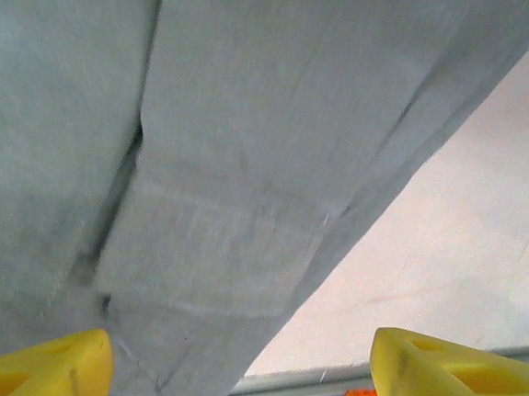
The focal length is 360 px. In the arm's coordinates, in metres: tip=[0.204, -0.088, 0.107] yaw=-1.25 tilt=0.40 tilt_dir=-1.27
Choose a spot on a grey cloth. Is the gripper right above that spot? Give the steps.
Grey cloth: pixel (294, 109)
Going straight down, the gripper lands at: (164, 212)
Gap right in the image ≈ 0.064 m
Gap up in the image ≈ 0.042 m
Image right, in the arm's axes = (cos(yaw), sin(yaw)) = (cos(-1.25), sin(-1.25)) = (0.315, -0.949)
Image up, in the arm's axes = (-sin(yaw), cos(yaw)) = (0.949, 0.315)
Move = gap right × image right + gap up × image up = 0.064 × (0.315, -0.949) + 0.042 × (0.949, 0.315) = (0.060, -0.048) m
New position = tip + move = (0.204, -0.088) + (0.060, -0.048) = (0.264, -0.136) m
Length of the move = √(0.060² + (-0.048)²) = 0.077 m
Lined up (within 0.02 m)? 0.077 ≥ 0.02, so no
